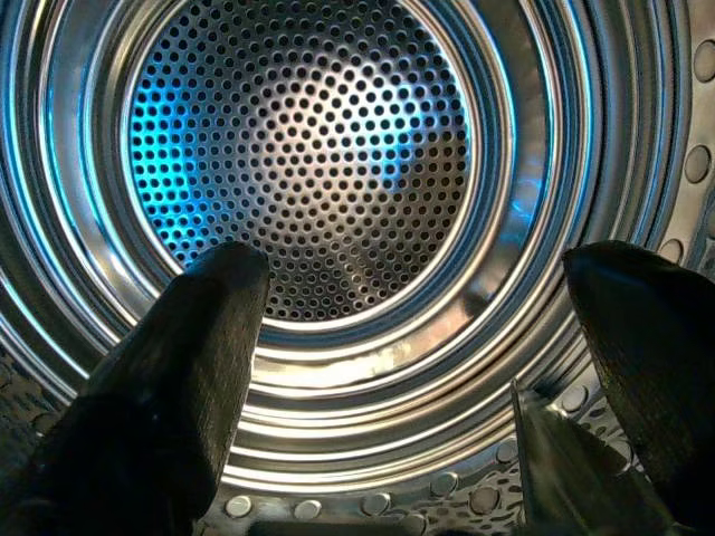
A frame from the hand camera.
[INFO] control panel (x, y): no control panel visible
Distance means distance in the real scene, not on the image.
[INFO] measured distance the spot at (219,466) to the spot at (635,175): 36 centimeters
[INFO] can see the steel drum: YES
